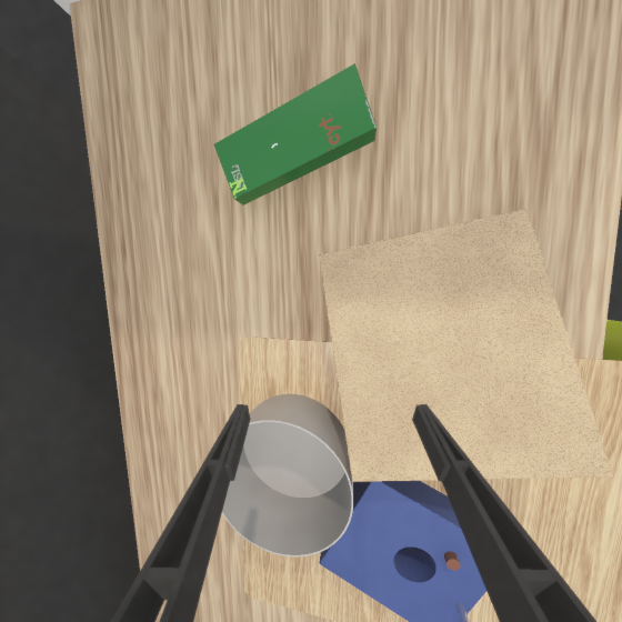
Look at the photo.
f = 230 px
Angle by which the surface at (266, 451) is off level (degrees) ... 0
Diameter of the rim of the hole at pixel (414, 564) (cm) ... 3.7
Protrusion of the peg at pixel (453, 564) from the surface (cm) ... 0.6
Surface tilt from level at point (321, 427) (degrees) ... 86
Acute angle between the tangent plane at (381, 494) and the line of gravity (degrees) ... 90
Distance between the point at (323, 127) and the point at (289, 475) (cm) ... 34.6
